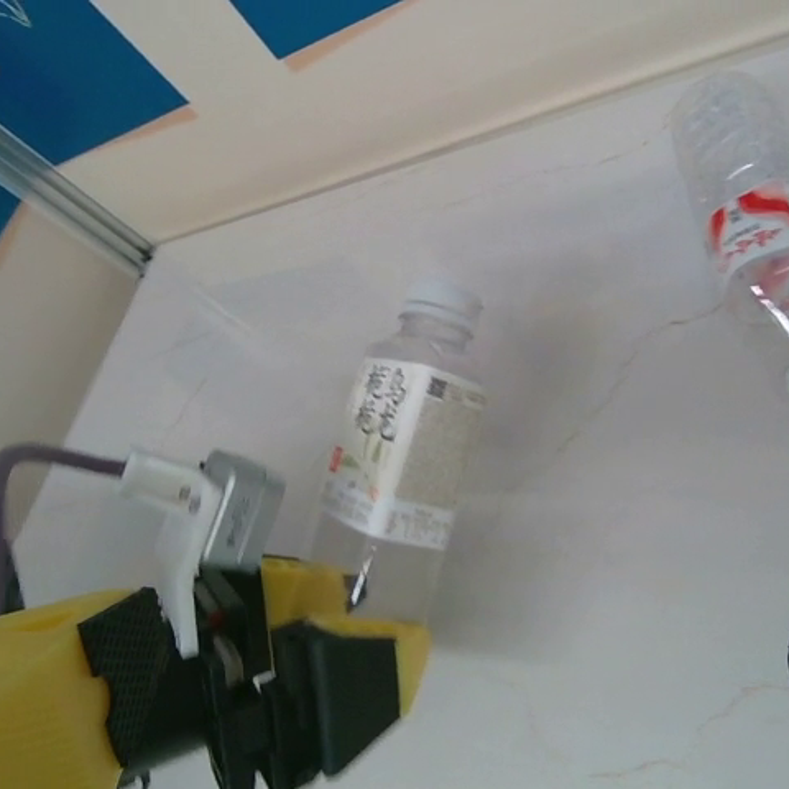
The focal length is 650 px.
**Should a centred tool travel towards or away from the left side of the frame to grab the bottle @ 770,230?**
away from

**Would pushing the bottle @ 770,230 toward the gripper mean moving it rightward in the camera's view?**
no

